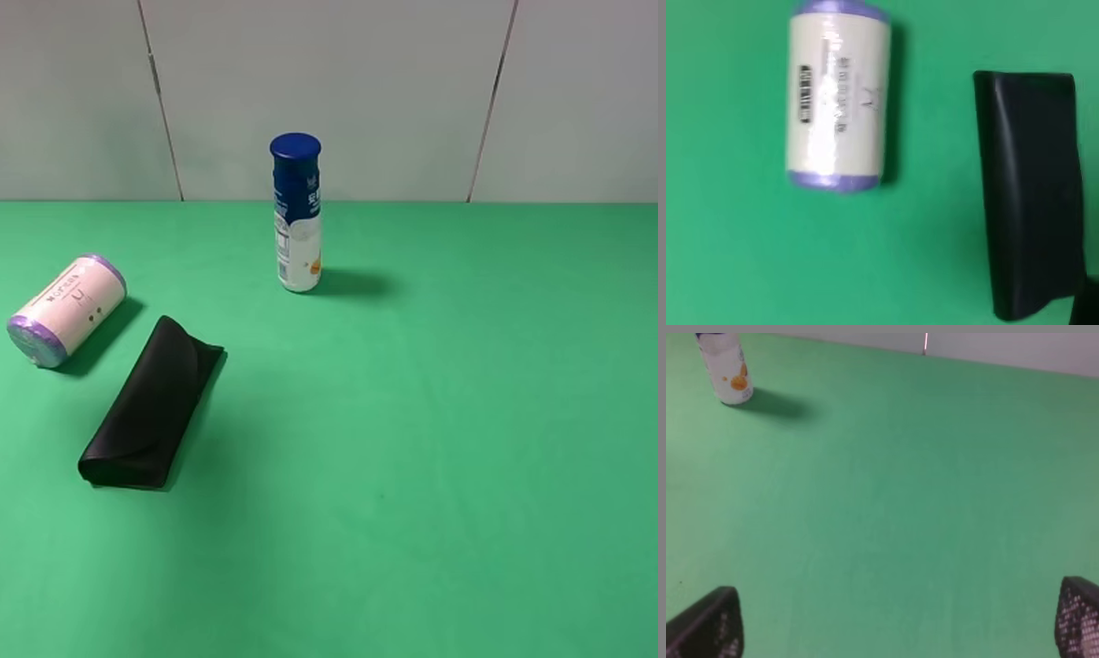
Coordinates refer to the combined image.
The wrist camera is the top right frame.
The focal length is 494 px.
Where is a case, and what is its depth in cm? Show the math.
Location: (1030, 187)
Edge pixels: (1023, 73), (1042, 308)
Span in pixels = √((1042 - 1023)² + (308 - 73)²) = 236 px
Physical span ≈ 15.3 cm
Depth = focal length · physical span / span in pixels = 494 · 15.3 / 236 = 32.0 cm
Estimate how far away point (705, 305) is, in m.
0.361
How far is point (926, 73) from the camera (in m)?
0.340
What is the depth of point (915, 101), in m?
0.343
